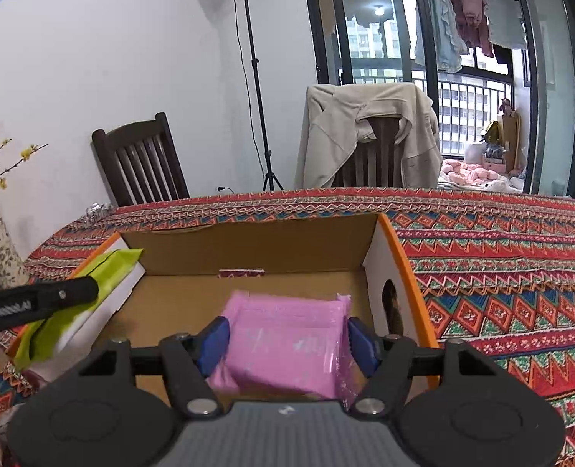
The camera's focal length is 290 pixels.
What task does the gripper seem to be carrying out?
It seems to be putting a pink packet into a cardboard box or taking it out.
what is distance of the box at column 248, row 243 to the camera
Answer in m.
It's 0.32 m away.
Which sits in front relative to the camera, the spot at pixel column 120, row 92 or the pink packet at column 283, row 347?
The pink packet at column 283, row 347 is closer.
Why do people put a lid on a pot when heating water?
A lid keeps the heat in, so the water boils sooner.
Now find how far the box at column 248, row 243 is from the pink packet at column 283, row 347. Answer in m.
It comes to 0.21 m.
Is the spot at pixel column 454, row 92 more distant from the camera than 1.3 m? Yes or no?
Yes.
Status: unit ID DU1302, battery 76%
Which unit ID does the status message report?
DU1302
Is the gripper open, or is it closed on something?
The black fingers are apart, with the pink packet between them.
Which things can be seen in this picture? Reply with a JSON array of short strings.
["cardboard box", "pink packet", "yellow-green item at the box's left side", "black gripper", "patterned tablecloth", "dark wooden chairs", "light-coloured garment over a chair", "black stand", "hanging clothes", "window"]
